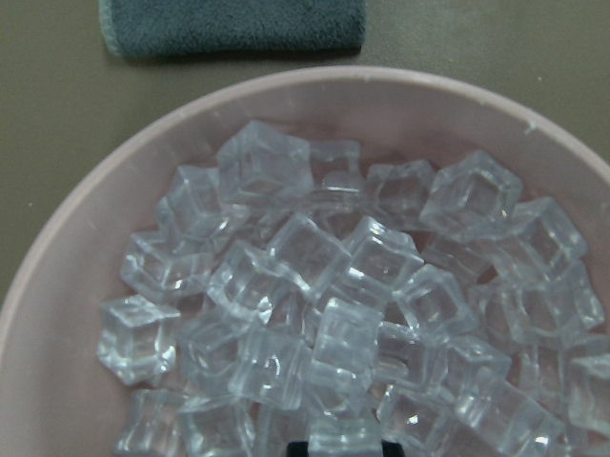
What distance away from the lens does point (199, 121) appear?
12.0 centimetres

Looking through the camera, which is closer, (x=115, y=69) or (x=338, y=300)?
(x=338, y=300)

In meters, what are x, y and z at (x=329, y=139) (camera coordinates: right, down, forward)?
(0.008, -0.029, 0.146)

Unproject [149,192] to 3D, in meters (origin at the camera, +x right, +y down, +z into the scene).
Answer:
(-0.048, -0.011, 0.136)

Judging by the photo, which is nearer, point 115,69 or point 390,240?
point 390,240

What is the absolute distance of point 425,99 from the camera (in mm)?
121

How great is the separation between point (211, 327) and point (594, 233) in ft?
0.43

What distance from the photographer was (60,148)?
8.51 inches

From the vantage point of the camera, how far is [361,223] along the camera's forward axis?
166 millimetres

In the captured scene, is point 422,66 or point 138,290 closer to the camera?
point 138,290

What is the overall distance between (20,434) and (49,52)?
0.18m

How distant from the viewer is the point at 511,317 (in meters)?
0.16

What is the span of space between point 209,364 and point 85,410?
44mm

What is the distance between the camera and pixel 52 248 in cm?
11.9

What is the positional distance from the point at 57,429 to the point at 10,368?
3.4cm

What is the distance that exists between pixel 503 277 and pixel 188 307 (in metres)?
0.11

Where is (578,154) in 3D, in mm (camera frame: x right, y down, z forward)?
(71, -19, 115)

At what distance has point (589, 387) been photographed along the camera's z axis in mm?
140

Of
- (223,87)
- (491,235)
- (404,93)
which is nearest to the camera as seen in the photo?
(404,93)

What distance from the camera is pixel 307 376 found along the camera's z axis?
16.0 centimetres

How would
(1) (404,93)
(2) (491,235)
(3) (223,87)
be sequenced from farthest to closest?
(3) (223,87) → (2) (491,235) → (1) (404,93)

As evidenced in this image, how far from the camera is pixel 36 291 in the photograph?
12.1cm

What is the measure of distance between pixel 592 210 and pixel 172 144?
4.82 inches
